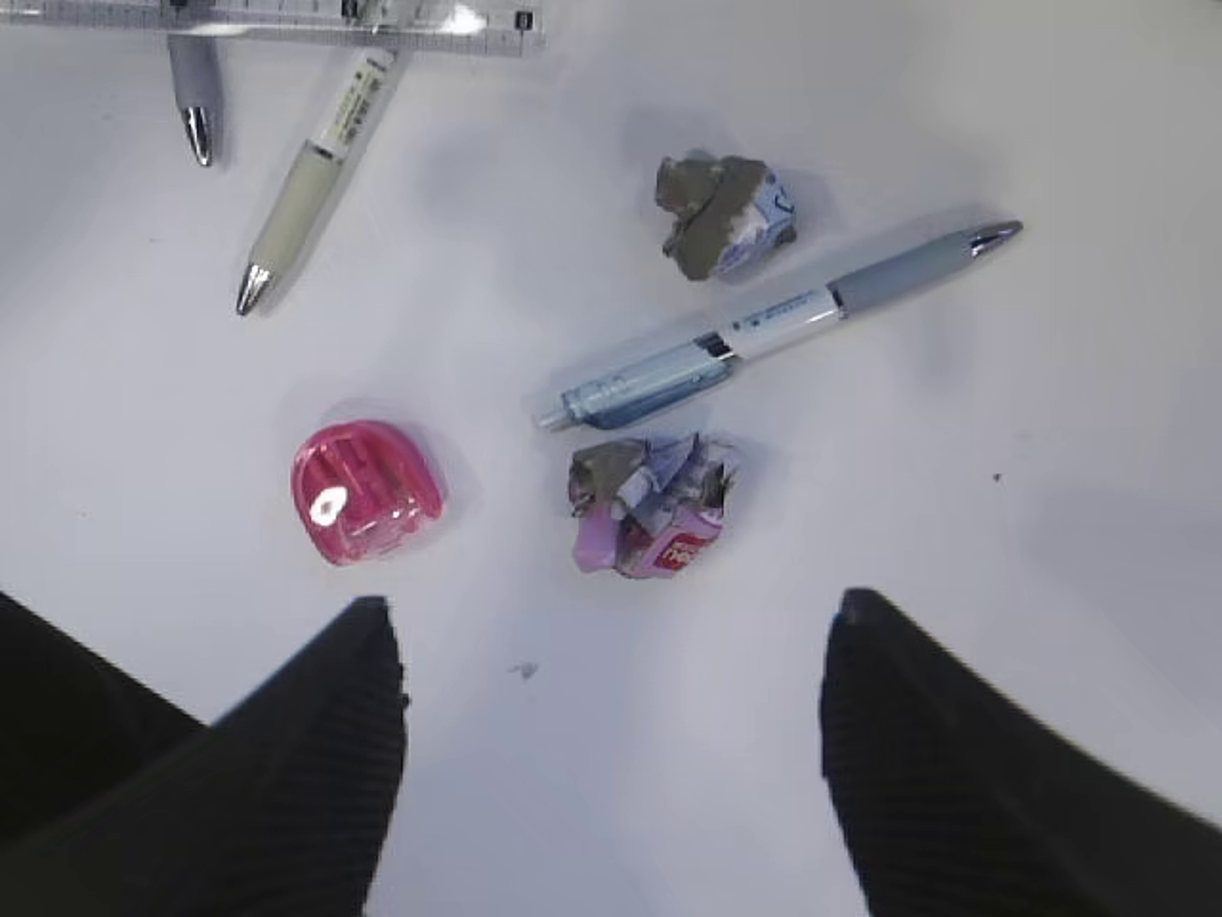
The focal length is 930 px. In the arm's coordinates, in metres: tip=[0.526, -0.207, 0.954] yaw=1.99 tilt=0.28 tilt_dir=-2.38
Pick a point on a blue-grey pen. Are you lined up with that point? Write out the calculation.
Blue-grey pen: at (663, 381)
Where the gripper would land: (647, 421)
Error right in the image ≈ 0.004 m
Error up in the image ≈ 0.012 m
Image right, in the arm's axes = (cos(yaw), sin(yaw)) = (cos(1.99), sin(1.99)) = (-0.407, 0.913)
Image up, in the arm's axes = (-sin(yaw), cos(yaw)) = (-0.913, -0.407)
Move = error right × image right + error up × image up = 0.004 × (-0.407, 0.913) + 0.012 × (-0.913, -0.407) = (-0.013, -0.001) m
Target = tip + move = (0.526, -0.207) + (-0.013, -0.001) = (0.513, -0.208) m
Distance to move = √((-0.013)² + (-0.001)²) = 0.013 m
Lined up (within 0.02 m)? 0.013 < 0.02, so yes
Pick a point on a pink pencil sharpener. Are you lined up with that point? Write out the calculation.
Pink pencil sharpener: at (367, 491)
Where the gripper would land: (647, 421)
Error right in the image ≈ -0.081 m
Error up in the image ≈ -0.019 m
Image right, in the arm's axes = (cos(yaw), sin(yaw)) = (cos(1.99), sin(1.99)) = (-0.407, 0.913)
Image up, in the arm's axes = (-sin(yaw), cos(yaw)) = (-0.913, -0.407)
Move = error right × image right + error up × image up = -0.081 × (-0.407, 0.913) + (-0.019) × (-0.913, -0.407) = (0.050, -0.066) m
Target = tip + move = (0.526, -0.207) + (0.050, -0.066) = (0.576, -0.273) m
Distance to move = √(0.050² + (-0.066)²) = 0.083 m
Lined up (within 0.02 m)? 0.083 ≥ 0.02, so no
